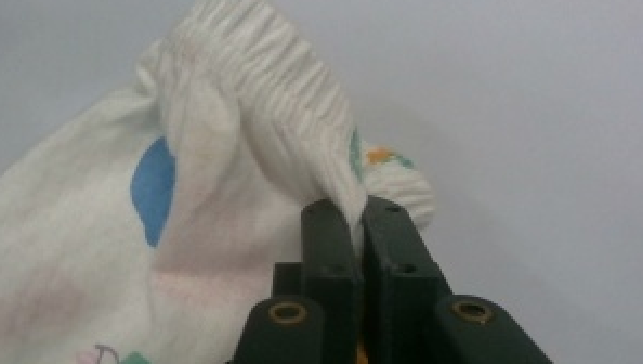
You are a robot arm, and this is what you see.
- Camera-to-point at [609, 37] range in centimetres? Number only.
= 19.3
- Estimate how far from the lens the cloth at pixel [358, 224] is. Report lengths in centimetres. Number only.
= 10.3
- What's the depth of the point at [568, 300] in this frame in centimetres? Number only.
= 14.0
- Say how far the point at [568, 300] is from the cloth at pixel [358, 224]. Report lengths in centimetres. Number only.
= 8.0
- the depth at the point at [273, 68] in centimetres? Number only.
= 12.2
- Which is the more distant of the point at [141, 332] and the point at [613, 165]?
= point at [613, 165]
